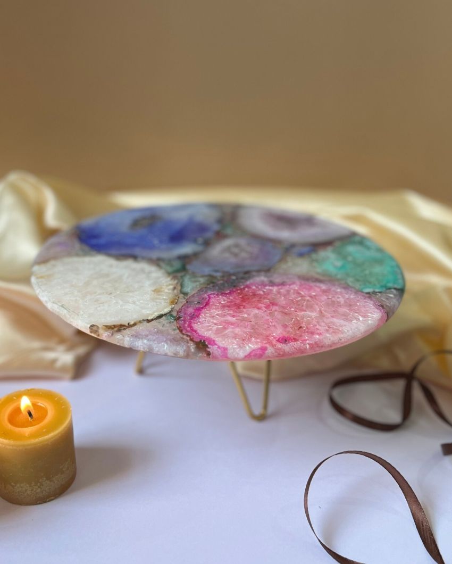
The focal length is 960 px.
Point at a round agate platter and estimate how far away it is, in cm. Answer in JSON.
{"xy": [217, 282], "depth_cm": 70.8}
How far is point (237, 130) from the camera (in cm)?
105.2
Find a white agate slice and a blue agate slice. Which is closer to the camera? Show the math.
White agate slice: pixel (105, 291), depth ≈ 68.9 cm
Blue agate slice: pixel (152, 231), depth ≈ 80.8 cm
Compare the depths: 68.9 < 80.8
Closer to the camera: white agate slice
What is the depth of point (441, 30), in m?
1.010
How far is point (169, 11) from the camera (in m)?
0.981
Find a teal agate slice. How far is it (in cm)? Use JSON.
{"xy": [359, 264], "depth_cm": 74.9}
